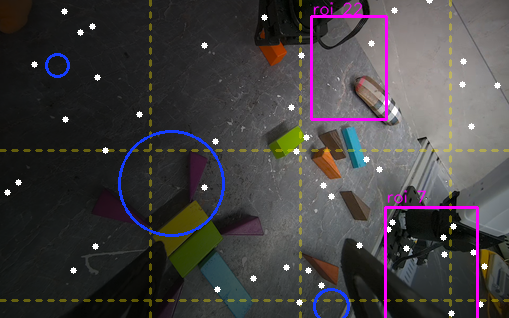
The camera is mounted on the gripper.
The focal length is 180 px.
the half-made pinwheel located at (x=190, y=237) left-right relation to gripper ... left
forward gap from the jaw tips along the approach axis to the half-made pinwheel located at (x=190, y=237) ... 8.9 cm
